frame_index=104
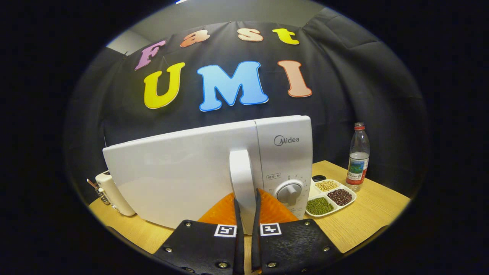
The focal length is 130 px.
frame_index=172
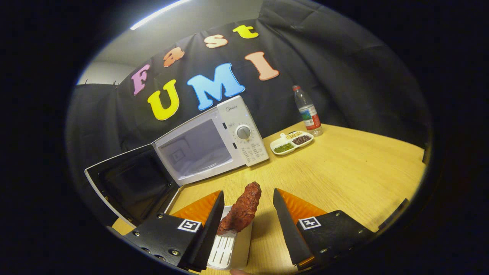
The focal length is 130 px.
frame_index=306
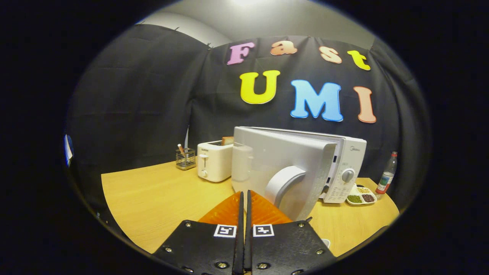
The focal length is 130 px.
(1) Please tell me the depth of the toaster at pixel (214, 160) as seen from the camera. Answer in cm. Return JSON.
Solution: {"result_cm": 42.9}
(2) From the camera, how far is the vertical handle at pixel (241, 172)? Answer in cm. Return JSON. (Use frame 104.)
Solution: {"result_cm": 10.8}
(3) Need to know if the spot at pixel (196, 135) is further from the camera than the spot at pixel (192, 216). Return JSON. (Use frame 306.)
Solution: {"result": true}
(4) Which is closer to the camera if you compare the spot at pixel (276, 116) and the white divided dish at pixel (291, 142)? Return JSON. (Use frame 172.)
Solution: {"result": "white divided dish at pixel (291, 142)"}
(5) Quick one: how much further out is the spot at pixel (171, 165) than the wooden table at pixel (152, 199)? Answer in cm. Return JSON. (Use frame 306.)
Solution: {"result_cm": 33.2}
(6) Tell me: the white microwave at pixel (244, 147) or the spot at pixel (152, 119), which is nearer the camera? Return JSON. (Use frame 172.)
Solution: {"result": "white microwave at pixel (244, 147)"}
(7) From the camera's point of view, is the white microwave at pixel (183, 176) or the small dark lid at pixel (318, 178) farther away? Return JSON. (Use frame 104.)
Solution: {"result": "small dark lid"}
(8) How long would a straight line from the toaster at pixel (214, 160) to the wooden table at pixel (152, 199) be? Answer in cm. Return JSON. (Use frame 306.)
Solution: {"result_cm": 27.9}
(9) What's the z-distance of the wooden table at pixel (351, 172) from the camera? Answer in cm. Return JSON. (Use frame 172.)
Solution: {"result_cm": 17.3}
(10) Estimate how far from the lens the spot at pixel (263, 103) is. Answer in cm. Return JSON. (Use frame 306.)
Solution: {"result_cm": 82.5}
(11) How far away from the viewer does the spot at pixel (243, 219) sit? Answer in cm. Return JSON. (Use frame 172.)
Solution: {"result_cm": 11.9}
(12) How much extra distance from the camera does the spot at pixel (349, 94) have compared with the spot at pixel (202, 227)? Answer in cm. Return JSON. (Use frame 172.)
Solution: {"result_cm": 39.6}
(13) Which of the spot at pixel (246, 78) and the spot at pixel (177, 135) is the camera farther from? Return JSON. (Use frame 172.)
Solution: {"result": "spot at pixel (246, 78)"}
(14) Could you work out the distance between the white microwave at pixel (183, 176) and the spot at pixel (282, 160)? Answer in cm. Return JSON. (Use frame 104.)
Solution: {"result_cm": 11.2}
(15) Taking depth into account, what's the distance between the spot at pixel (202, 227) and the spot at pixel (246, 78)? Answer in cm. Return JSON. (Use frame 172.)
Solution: {"result_cm": 89.8}
